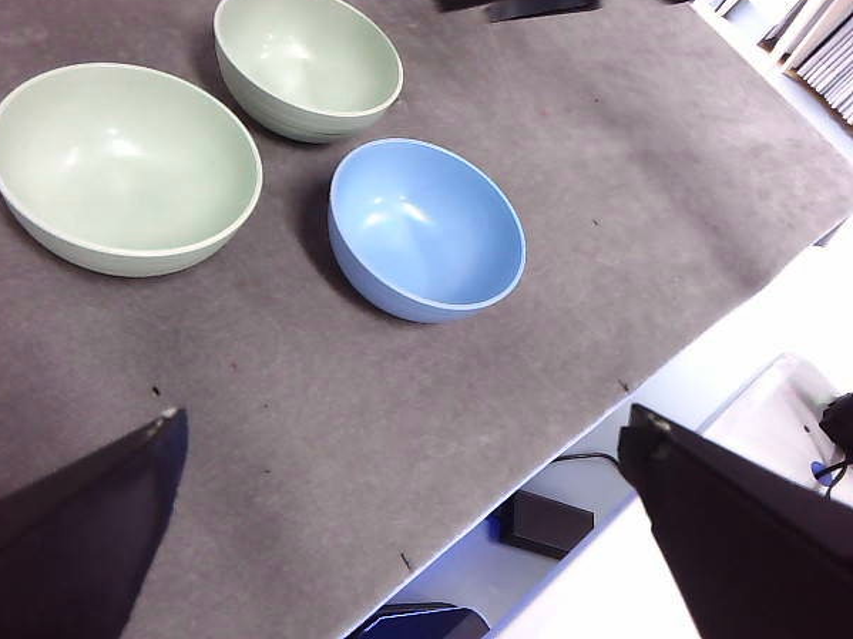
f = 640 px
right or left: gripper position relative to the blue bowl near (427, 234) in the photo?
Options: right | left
left
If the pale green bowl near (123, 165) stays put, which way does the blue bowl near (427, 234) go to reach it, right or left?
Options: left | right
left
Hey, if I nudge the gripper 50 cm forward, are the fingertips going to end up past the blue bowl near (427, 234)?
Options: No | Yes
Yes
